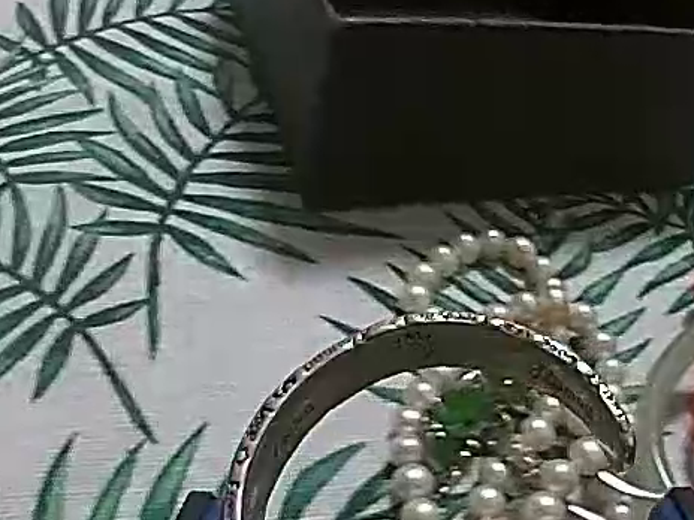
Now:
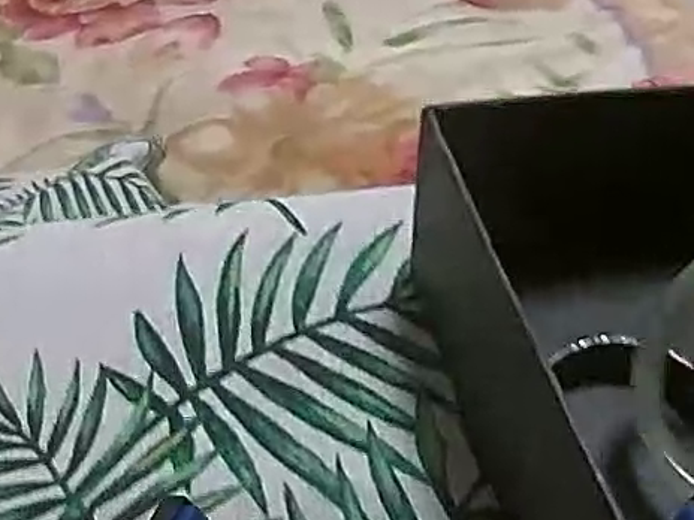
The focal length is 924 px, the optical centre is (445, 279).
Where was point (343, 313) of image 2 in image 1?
[173, 11]
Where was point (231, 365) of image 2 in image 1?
[84, 33]
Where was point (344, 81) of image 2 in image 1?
hidden
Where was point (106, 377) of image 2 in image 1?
out of view
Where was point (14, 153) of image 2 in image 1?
out of view
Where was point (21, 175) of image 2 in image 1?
out of view
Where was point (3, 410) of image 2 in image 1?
out of view
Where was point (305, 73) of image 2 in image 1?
out of view
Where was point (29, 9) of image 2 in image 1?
out of view
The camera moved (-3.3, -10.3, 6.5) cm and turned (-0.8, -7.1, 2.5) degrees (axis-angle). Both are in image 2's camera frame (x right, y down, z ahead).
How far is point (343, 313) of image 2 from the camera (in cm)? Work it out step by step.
In image 1: (173, 11)
Lens distortion: too large to triangulate
Estimated depth ≈ 24.7 cm
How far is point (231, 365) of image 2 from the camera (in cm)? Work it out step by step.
In image 1: (84, 33)
Lens distortion: too large to triangulate
Estimated depth ≈ 23.1 cm
